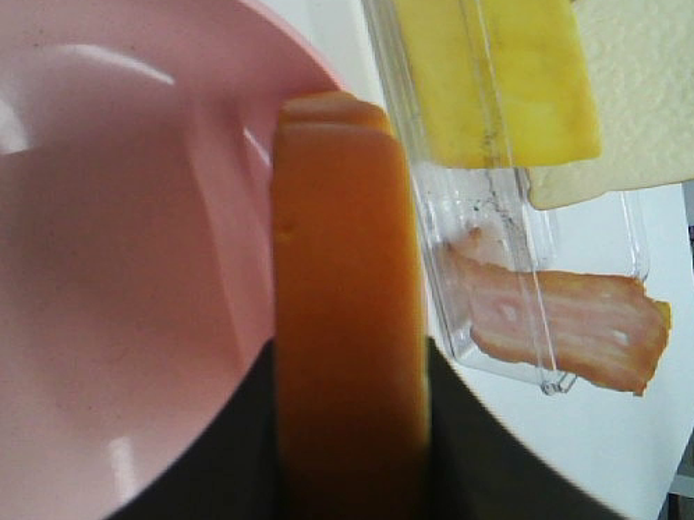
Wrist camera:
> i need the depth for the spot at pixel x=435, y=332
approximately 31.3 cm
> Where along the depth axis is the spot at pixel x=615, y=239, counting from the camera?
approximately 38.3 cm
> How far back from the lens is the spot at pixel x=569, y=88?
approximately 23.4 cm
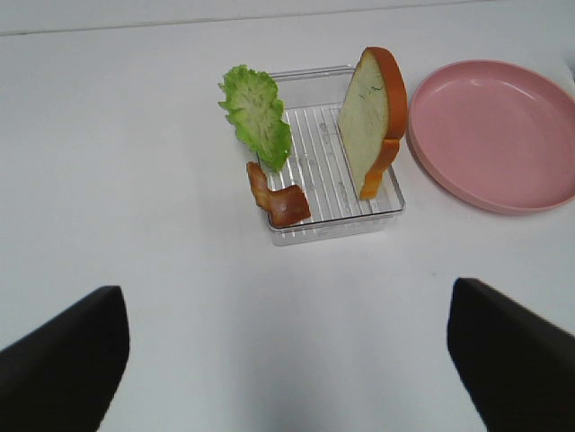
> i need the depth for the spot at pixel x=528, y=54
approximately 60.8 cm
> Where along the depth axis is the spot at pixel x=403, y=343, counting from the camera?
approximately 40.6 cm
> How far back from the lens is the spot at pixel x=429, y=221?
approximately 47.0 cm
